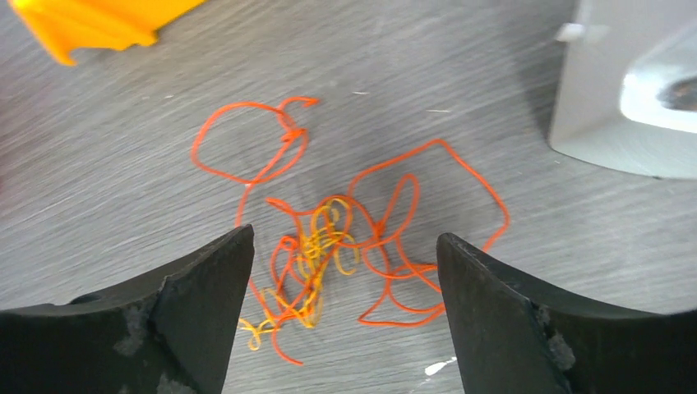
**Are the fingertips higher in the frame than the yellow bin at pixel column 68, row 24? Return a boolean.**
False

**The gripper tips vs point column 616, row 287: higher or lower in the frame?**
Higher

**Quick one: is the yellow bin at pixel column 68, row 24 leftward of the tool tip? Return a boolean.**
True

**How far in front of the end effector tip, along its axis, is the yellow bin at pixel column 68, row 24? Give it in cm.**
13.2 cm

